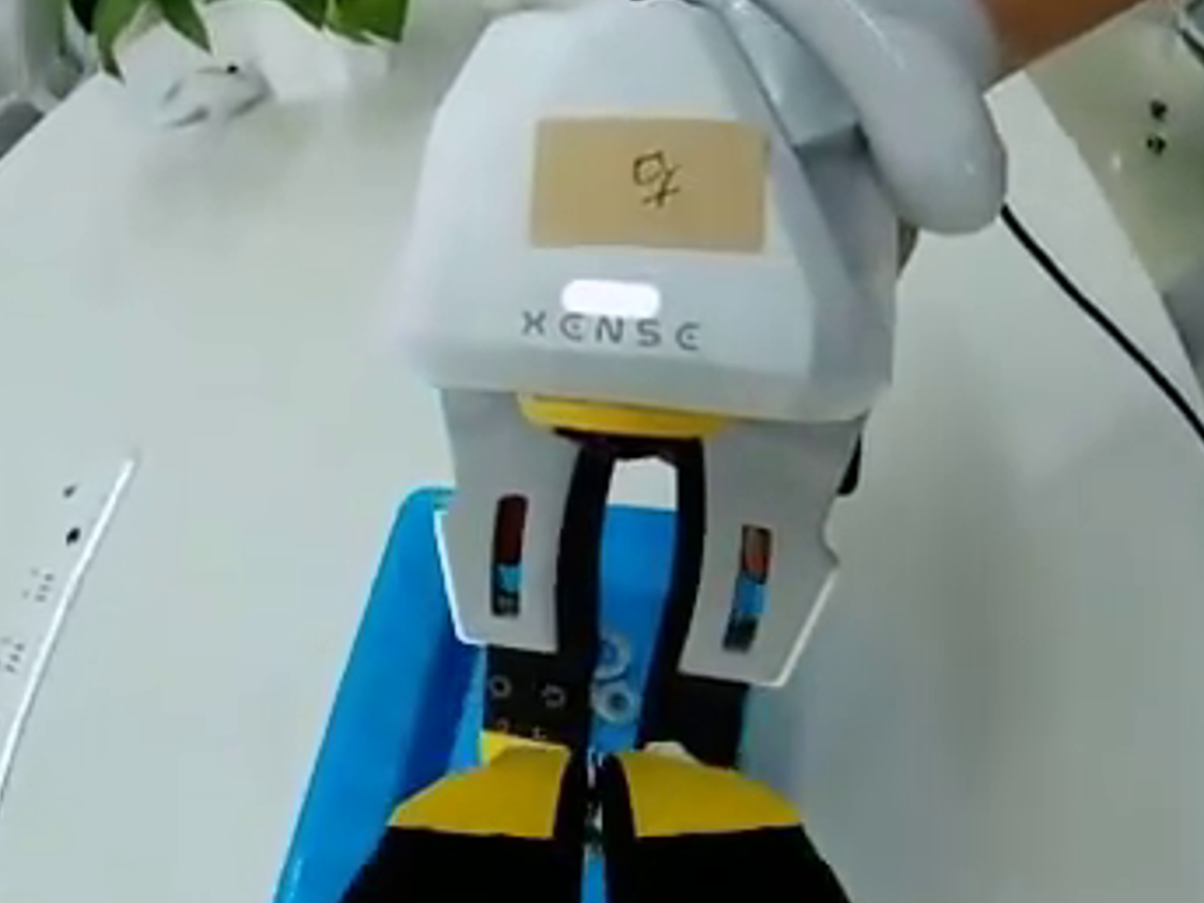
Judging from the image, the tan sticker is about 1.0 inches long.
